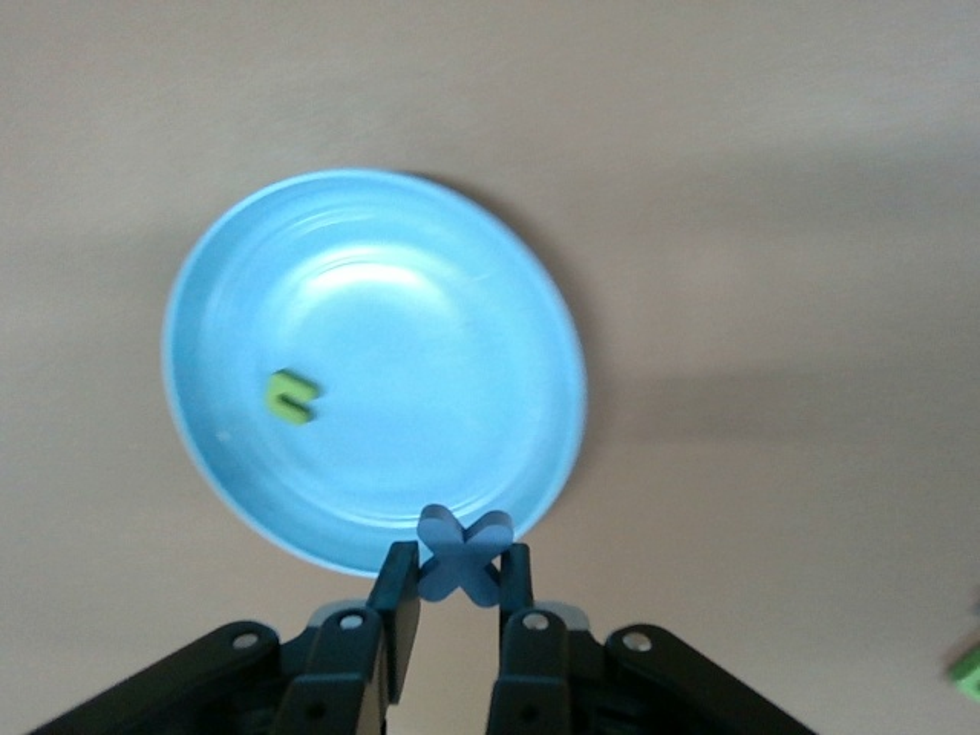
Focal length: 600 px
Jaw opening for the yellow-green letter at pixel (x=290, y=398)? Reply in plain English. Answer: It measures about 22 mm.
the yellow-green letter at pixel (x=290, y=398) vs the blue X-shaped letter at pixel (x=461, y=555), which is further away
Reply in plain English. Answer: It's the yellow-green letter.
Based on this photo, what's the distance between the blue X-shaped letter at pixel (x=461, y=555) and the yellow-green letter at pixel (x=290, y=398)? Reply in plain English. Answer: roughly 183 mm
